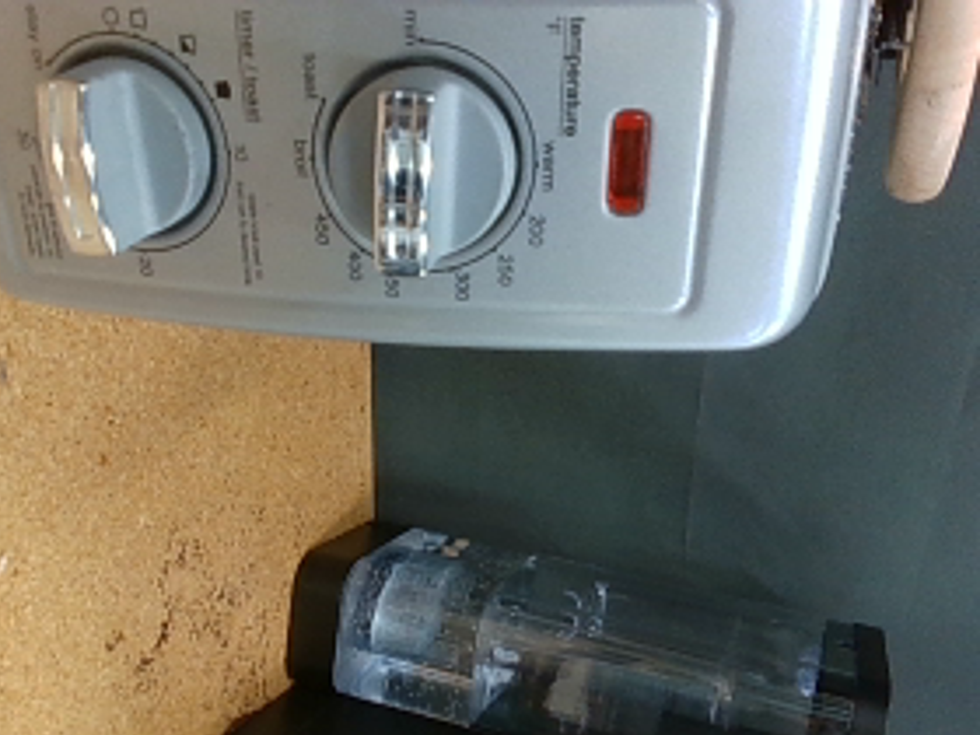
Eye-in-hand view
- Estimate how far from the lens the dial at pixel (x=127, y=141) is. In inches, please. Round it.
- 8 inches.
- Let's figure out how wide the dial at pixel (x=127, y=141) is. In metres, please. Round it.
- 0.03 metres.
